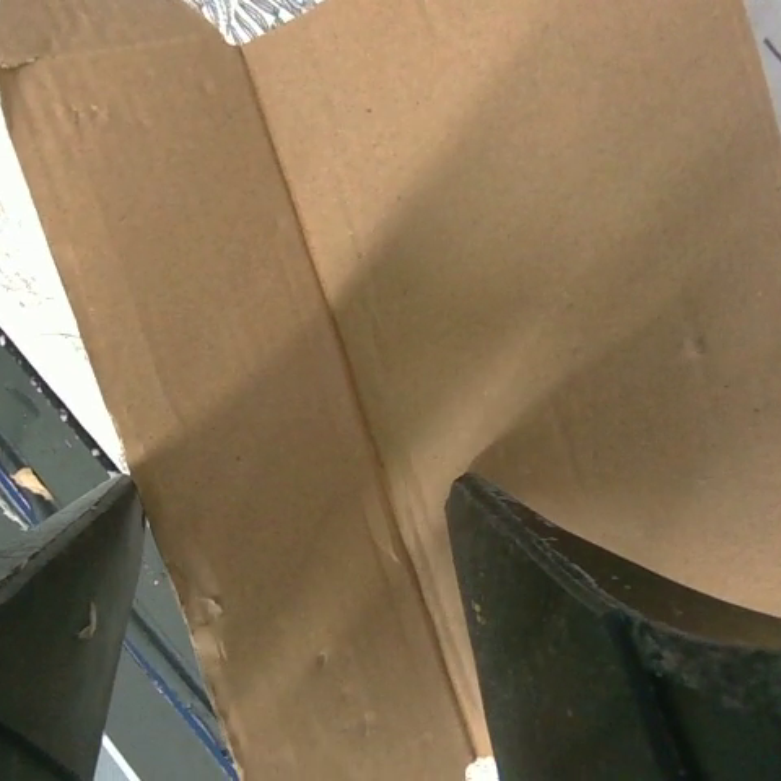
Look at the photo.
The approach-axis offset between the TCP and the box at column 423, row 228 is 4 cm.
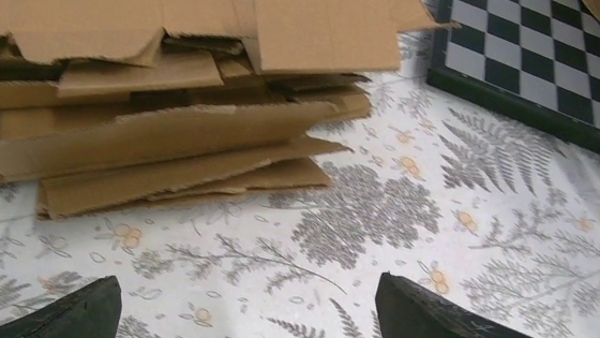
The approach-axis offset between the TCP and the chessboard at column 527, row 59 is 31 cm.
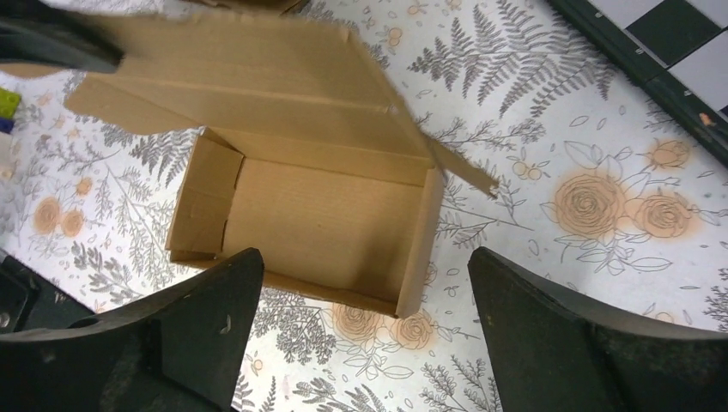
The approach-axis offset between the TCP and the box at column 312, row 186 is 12 cm.
